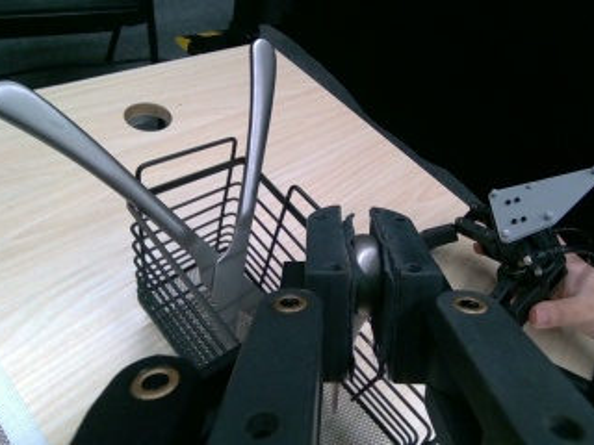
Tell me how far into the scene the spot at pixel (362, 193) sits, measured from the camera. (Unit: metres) 0.457 m
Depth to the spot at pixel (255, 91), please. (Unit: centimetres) 24.0 cm
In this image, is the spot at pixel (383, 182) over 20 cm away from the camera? Yes
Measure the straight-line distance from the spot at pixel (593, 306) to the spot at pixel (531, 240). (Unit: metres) 0.090 m
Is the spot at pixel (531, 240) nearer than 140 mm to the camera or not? No
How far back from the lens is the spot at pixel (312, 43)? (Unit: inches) 60.5 in
